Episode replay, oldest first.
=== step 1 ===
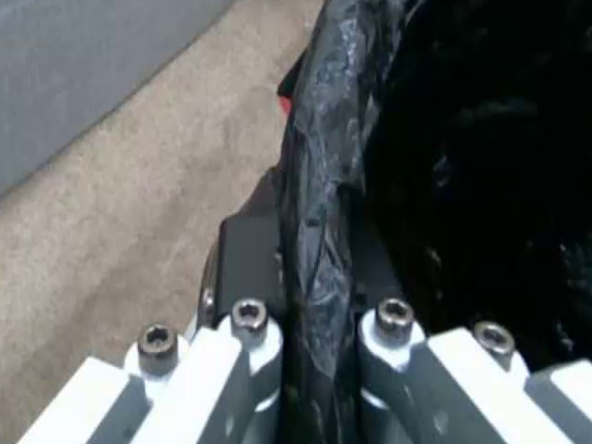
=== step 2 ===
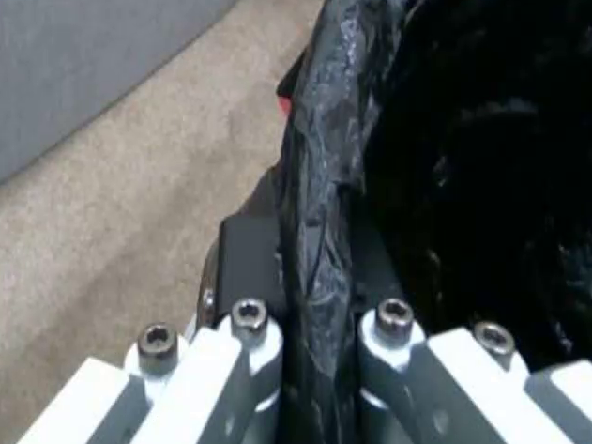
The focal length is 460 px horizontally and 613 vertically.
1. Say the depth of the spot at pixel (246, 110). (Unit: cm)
69.3
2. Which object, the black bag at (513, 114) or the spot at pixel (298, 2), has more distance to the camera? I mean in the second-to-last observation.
spot at pixel (298, 2)
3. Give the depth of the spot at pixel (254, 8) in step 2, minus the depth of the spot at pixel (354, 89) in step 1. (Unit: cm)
74.3
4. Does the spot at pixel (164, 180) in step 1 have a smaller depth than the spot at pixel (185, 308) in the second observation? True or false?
False.
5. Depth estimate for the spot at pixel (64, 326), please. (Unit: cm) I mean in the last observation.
42.9
